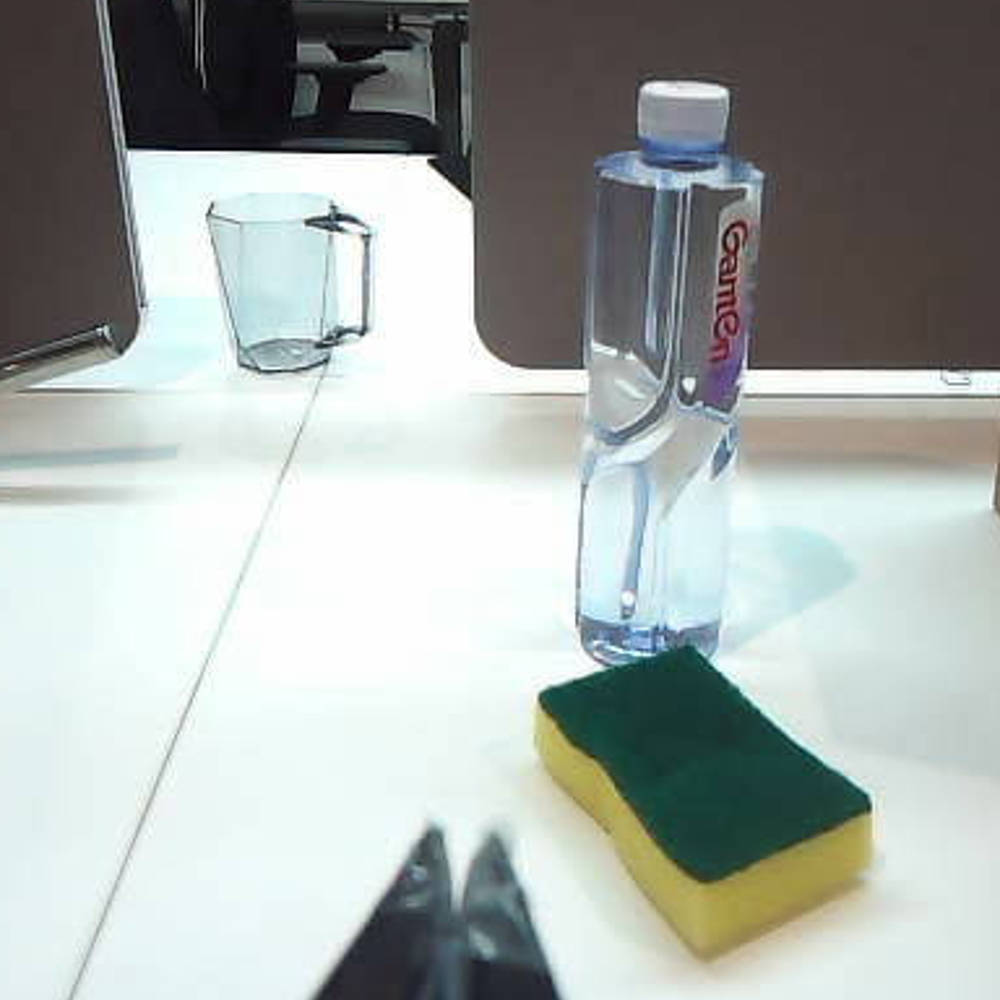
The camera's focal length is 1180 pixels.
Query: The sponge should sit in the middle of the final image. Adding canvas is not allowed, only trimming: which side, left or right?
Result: left
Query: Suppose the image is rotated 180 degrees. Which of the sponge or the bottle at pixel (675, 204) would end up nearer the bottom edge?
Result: the bottle
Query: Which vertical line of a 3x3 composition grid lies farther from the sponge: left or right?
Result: left
